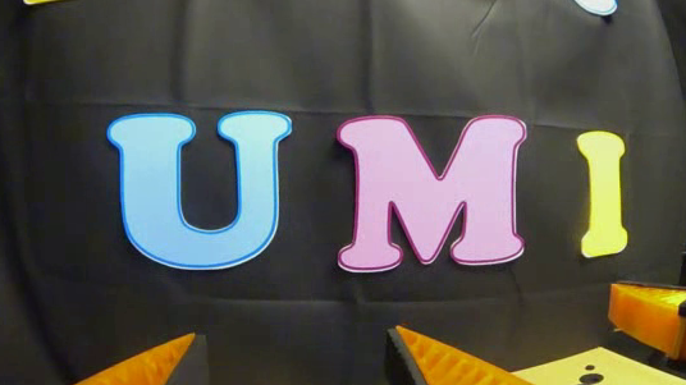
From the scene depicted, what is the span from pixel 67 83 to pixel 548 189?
3.303ft

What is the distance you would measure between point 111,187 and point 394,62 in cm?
59.9

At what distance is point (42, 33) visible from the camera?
0.626 metres

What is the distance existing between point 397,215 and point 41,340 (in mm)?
827

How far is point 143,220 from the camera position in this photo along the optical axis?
0.679m

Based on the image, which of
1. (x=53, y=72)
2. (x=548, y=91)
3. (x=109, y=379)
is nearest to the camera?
(x=109, y=379)

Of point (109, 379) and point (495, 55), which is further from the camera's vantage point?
point (495, 55)

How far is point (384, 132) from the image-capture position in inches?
29.04

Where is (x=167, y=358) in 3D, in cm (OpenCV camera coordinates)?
(-5.6, 6.5, 11.8)

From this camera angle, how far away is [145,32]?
0.667m

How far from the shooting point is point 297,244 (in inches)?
28.68

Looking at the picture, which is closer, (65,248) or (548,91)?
(65,248)

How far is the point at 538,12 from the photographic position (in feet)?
2.553

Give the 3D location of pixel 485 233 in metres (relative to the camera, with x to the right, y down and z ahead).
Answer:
(0.279, 0.093, 0.762)

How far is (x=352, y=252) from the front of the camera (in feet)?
2.423

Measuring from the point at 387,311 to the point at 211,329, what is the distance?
0.336 m

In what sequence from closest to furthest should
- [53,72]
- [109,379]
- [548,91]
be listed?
1. [109,379]
2. [53,72]
3. [548,91]

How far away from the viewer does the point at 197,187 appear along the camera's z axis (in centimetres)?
69.7

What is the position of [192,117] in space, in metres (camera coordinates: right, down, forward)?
(-0.271, -0.154, 0.691)

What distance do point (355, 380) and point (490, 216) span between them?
1.505ft

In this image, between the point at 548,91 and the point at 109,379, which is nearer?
the point at 109,379

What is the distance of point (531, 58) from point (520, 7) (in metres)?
0.142

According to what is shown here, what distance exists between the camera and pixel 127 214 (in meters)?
0.673
